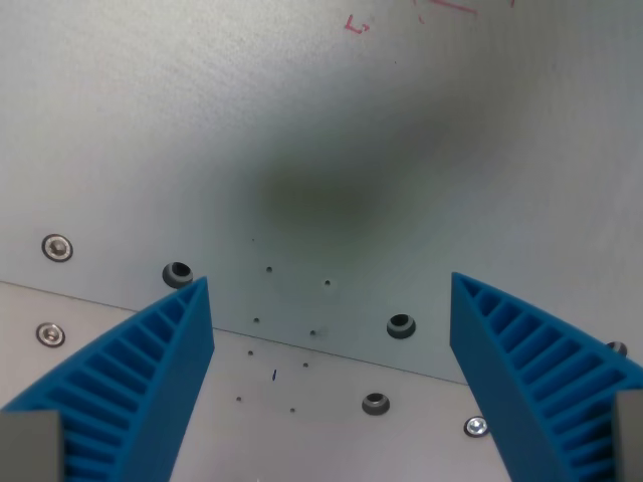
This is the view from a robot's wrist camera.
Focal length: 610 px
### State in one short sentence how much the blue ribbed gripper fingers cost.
I can't tell the price of the blue fingers from a photo.

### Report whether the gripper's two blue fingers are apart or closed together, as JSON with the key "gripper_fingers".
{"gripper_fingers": "apart"}

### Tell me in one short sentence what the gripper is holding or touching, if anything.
The gripper isn't holding anything; there is only empty space between its blue fingers.

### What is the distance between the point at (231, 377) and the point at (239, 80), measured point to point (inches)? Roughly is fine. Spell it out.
Seven inches.

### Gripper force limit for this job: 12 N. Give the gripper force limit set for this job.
12 N

